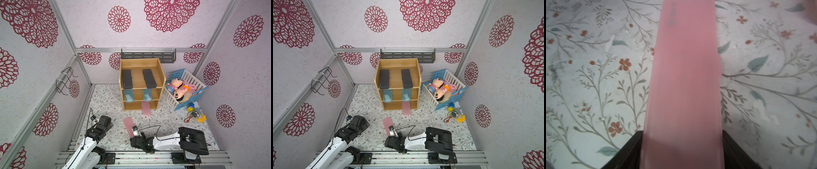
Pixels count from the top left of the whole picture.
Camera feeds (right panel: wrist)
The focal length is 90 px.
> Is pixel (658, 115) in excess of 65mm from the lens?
yes
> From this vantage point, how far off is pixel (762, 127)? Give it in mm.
101
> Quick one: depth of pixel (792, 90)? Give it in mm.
108
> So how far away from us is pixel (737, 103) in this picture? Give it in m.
0.109
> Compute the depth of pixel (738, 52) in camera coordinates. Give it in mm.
127
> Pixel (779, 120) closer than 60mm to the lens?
no
